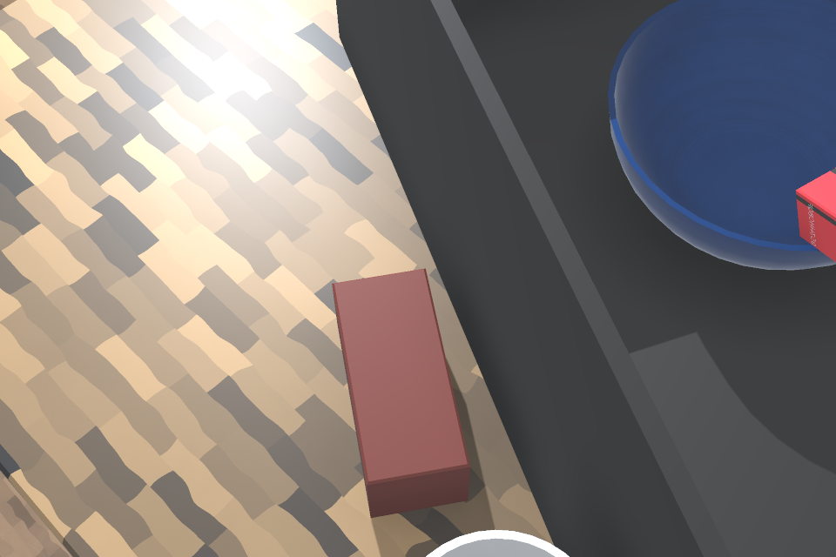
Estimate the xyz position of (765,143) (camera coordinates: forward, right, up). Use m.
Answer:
(0.600, 0.179, 0.070)

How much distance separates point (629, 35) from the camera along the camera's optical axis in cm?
64.7

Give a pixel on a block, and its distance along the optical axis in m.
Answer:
(401, 393), 0.490 m

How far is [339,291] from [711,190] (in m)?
0.201

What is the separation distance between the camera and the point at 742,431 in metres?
0.519

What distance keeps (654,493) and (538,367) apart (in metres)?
0.098

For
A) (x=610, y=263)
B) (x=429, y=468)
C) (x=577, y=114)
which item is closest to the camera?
(x=429, y=468)

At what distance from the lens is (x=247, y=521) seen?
19.77 inches

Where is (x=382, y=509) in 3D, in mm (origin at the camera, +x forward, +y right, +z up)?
(496, -15, -98)

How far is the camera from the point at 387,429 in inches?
18.97

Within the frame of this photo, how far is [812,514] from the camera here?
0.498 meters

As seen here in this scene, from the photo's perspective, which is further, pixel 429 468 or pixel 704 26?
pixel 704 26

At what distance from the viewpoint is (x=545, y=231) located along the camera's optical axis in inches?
14.77

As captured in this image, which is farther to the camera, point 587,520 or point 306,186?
point 306,186

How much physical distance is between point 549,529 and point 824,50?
0.284 meters

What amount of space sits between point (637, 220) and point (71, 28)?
334mm

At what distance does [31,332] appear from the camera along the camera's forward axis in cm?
55.3

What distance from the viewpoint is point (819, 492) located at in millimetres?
504
